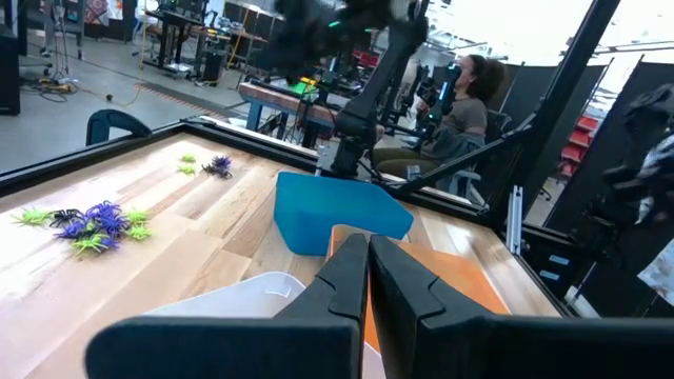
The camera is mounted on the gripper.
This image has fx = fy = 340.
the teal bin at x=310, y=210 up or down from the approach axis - down
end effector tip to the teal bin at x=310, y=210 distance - 317 millimeters
